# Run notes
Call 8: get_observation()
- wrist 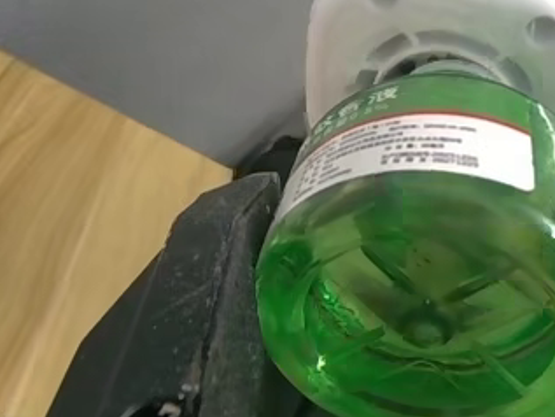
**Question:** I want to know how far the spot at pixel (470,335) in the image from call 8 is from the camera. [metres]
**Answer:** Depth: 0.085m.

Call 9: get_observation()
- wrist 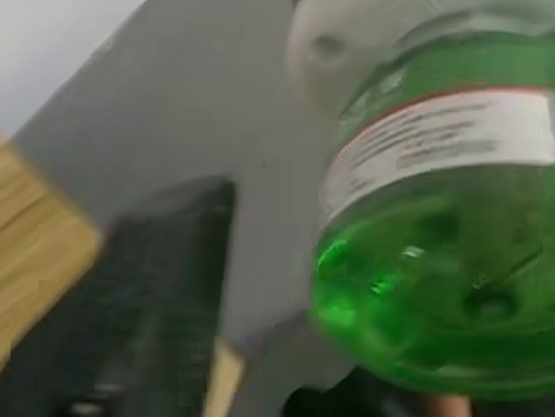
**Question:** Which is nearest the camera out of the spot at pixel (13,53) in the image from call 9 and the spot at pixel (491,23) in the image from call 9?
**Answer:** That would be the spot at pixel (491,23) in the image from call 9.

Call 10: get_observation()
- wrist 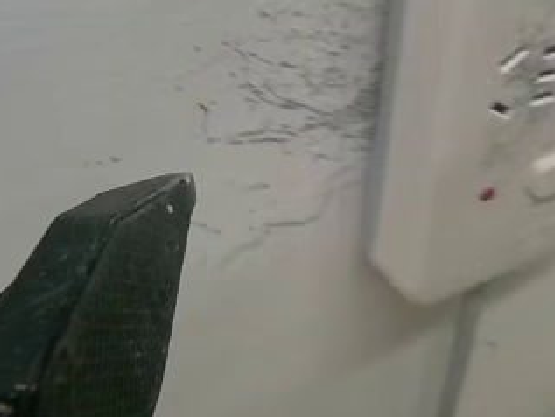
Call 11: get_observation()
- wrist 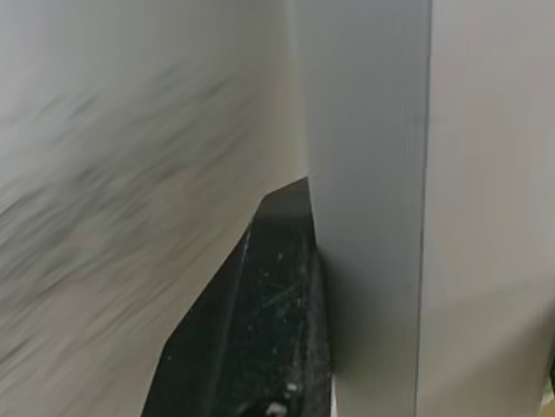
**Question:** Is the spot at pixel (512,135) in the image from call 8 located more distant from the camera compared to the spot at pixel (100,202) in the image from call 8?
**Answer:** No.

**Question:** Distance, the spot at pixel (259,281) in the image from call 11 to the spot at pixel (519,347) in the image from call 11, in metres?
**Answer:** Roughly 0.029m.

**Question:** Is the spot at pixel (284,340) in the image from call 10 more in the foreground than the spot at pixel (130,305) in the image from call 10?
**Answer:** No.

